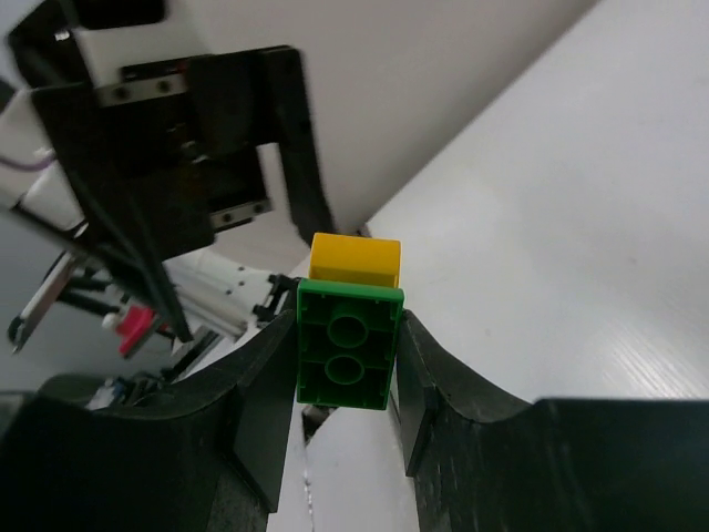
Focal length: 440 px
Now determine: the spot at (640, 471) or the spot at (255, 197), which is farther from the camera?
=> The spot at (255, 197) is the farther one.
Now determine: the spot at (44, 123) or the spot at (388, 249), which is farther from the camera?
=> The spot at (44, 123) is the farther one.
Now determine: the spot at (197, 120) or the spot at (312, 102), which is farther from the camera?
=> The spot at (312, 102) is the farther one.
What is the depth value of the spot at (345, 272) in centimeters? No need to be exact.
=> Roughly 15cm.
